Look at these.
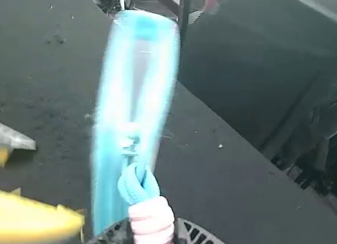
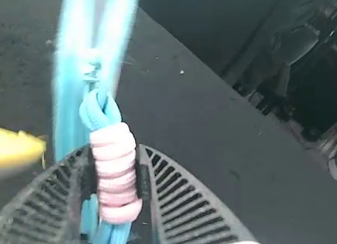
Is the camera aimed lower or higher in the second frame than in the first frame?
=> lower
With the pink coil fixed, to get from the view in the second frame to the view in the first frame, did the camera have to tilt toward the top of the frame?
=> yes
